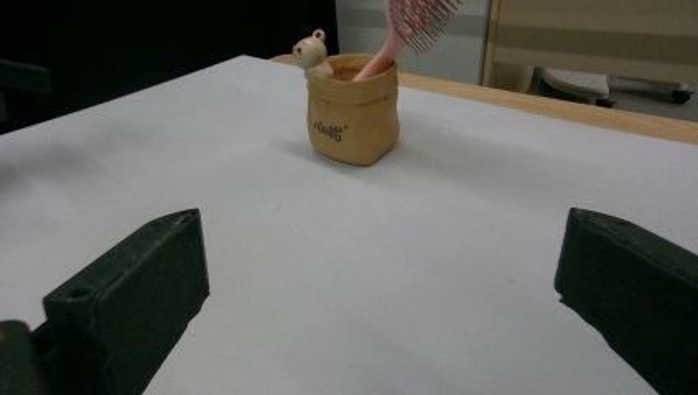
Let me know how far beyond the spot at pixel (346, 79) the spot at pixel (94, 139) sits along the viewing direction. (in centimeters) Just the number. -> 8.5
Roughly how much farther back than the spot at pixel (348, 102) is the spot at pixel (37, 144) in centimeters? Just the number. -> 14.5
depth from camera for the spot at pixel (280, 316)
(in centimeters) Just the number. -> 19.9
